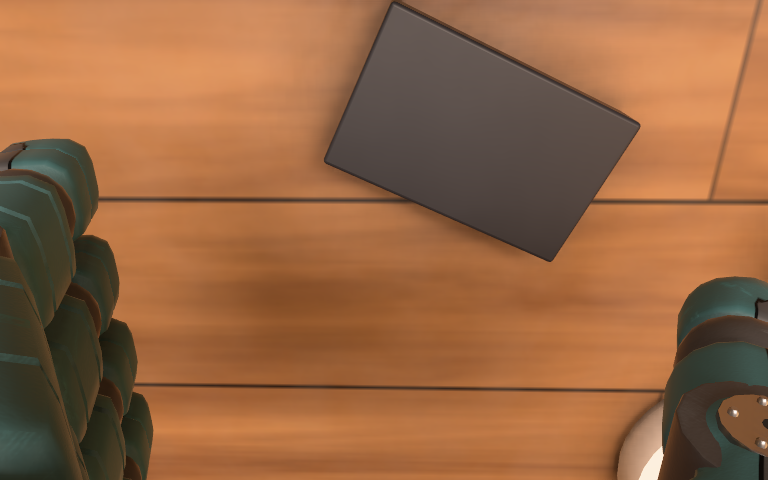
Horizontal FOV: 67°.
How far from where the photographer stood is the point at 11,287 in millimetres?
79

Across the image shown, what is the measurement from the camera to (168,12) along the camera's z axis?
260mm

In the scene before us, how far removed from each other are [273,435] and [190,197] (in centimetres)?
16.3

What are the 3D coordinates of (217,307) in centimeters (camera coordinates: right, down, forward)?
(-9.4, 3.8, 32.5)

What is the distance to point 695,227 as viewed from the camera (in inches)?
11.72

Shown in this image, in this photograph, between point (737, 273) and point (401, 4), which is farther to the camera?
point (737, 273)

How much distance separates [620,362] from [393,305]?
0.448 ft

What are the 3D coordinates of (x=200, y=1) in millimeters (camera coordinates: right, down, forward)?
(-82, -106, 258)

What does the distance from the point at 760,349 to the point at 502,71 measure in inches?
5.94

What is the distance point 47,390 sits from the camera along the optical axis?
0.062 meters

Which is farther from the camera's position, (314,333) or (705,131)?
(314,333)

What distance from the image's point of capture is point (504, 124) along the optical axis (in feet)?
0.822

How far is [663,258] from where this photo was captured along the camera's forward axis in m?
0.306

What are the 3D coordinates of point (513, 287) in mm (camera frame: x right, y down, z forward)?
(71, 26, 315)

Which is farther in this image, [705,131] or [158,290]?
[158,290]

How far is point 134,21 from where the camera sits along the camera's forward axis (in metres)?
0.262

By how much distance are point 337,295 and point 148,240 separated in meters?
0.105

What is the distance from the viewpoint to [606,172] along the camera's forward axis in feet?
0.848

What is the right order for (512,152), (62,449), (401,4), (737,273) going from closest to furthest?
1. (62,449)
2. (401,4)
3. (512,152)
4. (737,273)

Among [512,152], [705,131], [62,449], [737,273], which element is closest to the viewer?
[62,449]

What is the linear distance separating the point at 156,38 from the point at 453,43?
13.6cm

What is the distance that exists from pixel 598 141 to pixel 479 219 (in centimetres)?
6.2

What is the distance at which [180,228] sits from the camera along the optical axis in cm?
30.5
